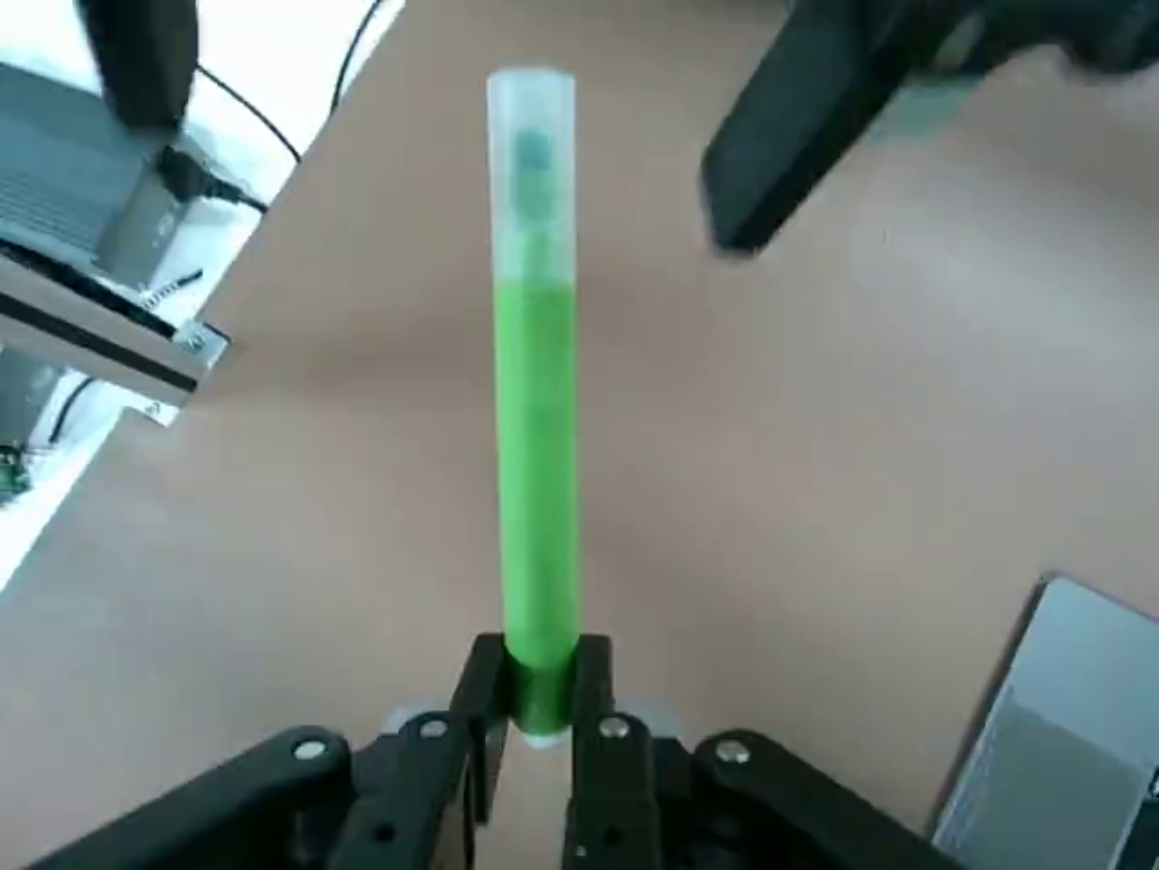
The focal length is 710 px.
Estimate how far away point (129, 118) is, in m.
0.124
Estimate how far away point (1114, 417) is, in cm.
45.3
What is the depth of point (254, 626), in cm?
47.8
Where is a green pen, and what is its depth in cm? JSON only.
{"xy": [529, 100], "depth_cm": 11.8}
